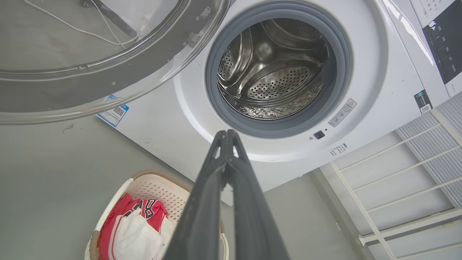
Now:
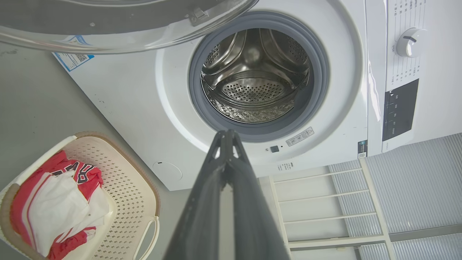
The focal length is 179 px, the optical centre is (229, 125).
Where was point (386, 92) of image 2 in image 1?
[424, 28]
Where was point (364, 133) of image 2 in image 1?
[417, 83]
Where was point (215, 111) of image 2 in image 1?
[245, 117]
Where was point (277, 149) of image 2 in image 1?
[322, 134]
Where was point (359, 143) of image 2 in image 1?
[416, 96]
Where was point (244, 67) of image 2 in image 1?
[260, 65]
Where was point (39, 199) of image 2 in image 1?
[118, 239]
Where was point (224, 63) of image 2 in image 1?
[240, 69]
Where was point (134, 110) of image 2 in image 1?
[174, 141]
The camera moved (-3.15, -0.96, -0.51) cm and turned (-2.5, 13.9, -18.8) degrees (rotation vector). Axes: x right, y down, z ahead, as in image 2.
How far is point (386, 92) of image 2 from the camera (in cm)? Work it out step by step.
In image 1: (424, 28)
Lens distortion: too large to triangulate
Estimated depth ~ 41.1 cm
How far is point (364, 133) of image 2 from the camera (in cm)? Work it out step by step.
In image 1: (417, 83)
Lens distortion: too large to triangulate
Estimated depth ~ 47.2 cm
